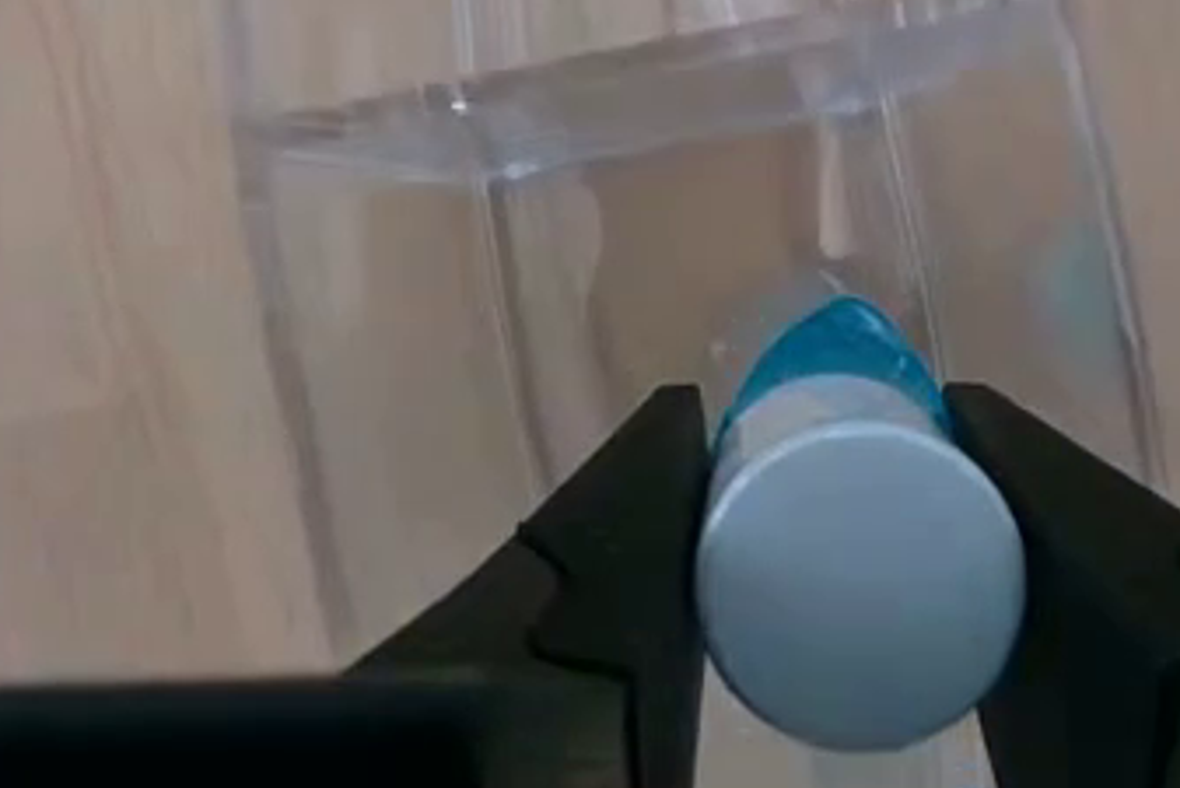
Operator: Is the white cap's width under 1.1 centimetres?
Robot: No
